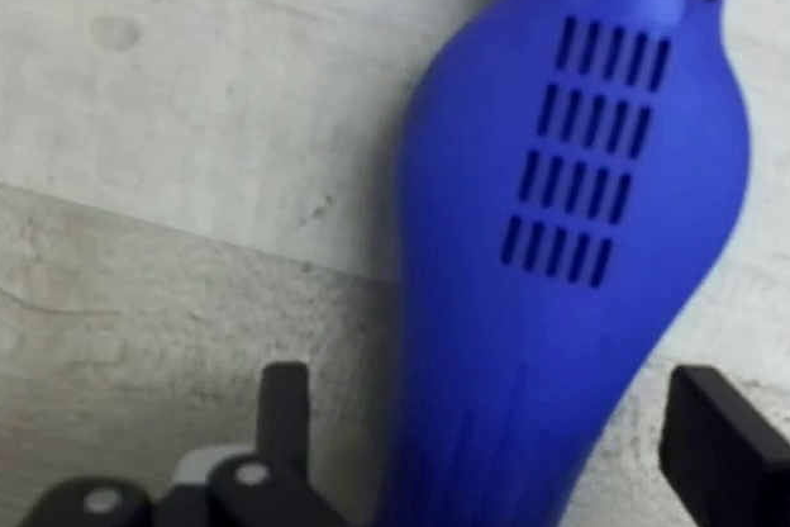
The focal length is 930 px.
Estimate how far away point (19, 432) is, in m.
0.180
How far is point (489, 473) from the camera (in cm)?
15.1
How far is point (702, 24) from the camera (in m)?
0.138
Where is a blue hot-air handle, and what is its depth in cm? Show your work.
Location: (572, 167)
Opposite edges: (397, 173), (670, 321)
Apparent size = sqrt((670 - 397)**2 + (321 - 173)**2) = 311 px
Actual size ~ 4.9 cm
Depth = focal length * actual size / apparent size = 930 * 4.9 / 311 = 14.7 cm
